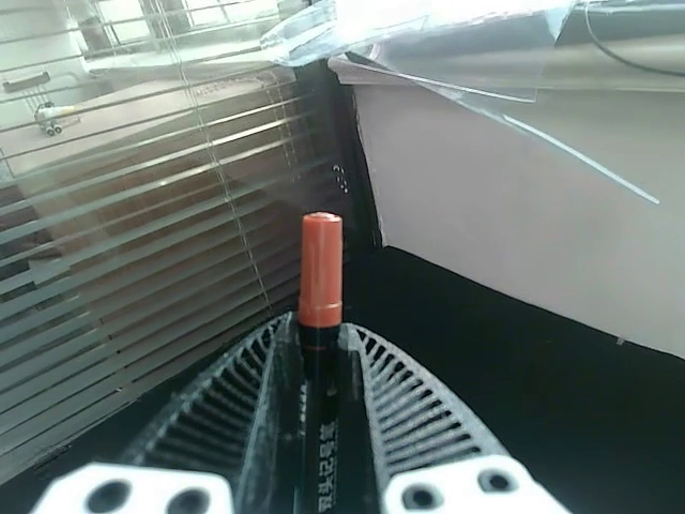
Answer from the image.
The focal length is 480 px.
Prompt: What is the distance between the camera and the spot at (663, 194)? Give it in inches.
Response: The camera is 15.0 in from the spot at (663, 194).

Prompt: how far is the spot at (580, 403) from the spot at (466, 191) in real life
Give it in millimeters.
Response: Around 256 mm, point to point.

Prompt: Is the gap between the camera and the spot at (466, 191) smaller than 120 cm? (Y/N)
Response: Y.

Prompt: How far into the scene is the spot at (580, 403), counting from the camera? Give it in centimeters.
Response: About 44.5 cm from the camera.

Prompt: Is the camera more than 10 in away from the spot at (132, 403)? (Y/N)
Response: Y.

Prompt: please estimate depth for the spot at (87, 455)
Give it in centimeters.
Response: Approximately 54.9 cm.

